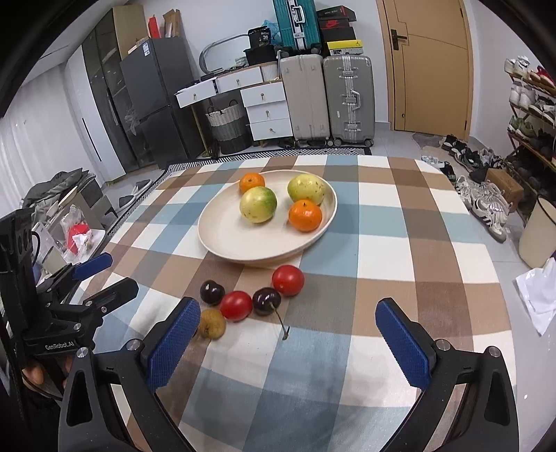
Which way should the fridge near (155, 98) slide to reach the farther side edge of the photo, left or right?
right

Should a rope on the fridge near (155, 98) be pulled leftwards to centre it in the frame?
no

